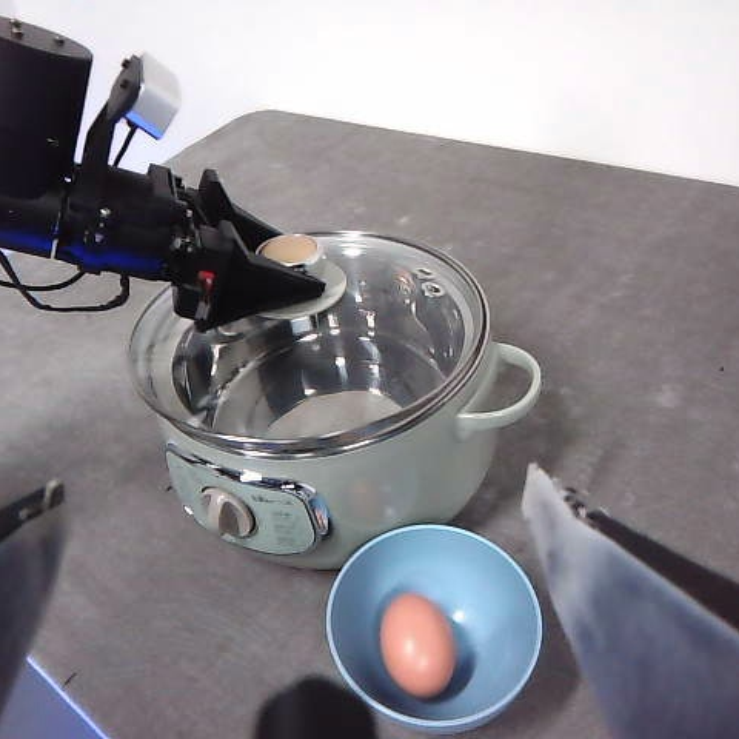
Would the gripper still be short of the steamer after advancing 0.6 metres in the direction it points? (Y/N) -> N.
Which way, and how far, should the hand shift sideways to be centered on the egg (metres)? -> I'd say 0.066 metres right.
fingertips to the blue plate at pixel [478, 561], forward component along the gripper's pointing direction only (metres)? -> I'd say 0.238 metres.
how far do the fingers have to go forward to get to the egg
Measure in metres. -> 0.199 metres ahead.
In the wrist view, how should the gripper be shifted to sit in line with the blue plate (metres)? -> 0.107 metres right and 0.192 metres down in the tool frame.
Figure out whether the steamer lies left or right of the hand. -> From what I can see, right.
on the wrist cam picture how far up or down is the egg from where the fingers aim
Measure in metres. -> Just 0.219 metres down.
